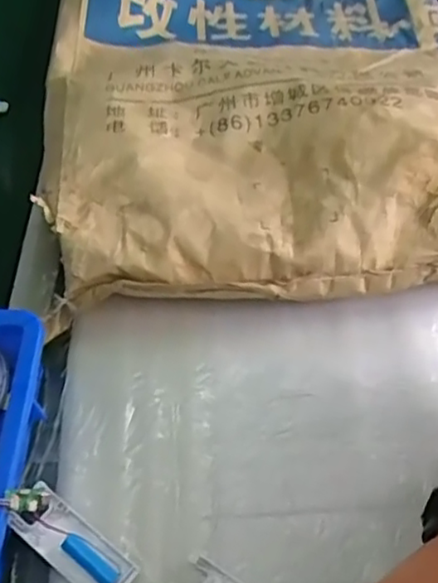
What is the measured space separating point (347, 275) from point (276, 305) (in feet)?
0.229

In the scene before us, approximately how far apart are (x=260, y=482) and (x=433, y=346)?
20.5 cm

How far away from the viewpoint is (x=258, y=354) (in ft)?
1.850

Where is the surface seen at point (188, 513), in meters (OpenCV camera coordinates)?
(-0.024, 0.181, 0.504)

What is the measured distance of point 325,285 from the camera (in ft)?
1.874

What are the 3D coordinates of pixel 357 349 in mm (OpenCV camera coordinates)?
(128, 54, 570)

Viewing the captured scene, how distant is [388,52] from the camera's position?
79.1 cm

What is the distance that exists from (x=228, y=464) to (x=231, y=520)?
4.6cm

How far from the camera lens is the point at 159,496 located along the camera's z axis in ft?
1.659

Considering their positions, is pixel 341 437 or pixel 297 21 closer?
pixel 341 437

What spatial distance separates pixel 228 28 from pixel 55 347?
1.608 feet

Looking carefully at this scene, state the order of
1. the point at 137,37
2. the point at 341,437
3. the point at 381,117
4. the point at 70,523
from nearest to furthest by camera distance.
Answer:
the point at 70,523 < the point at 341,437 < the point at 381,117 < the point at 137,37

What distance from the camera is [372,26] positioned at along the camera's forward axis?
84.1 cm

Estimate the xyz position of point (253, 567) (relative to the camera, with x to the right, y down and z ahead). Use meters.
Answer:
(0.027, 0.217, 0.479)

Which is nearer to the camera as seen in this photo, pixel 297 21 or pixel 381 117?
pixel 381 117

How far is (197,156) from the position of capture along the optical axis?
62.1 cm

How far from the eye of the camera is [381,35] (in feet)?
2.707

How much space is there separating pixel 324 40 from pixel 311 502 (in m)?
0.583

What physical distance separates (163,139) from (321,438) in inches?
12.80

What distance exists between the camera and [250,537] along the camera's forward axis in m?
0.494

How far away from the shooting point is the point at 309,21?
837 millimetres

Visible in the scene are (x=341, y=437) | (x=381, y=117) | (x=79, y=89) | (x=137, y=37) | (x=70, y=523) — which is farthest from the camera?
(x=137, y=37)

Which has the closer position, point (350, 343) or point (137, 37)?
point (350, 343)
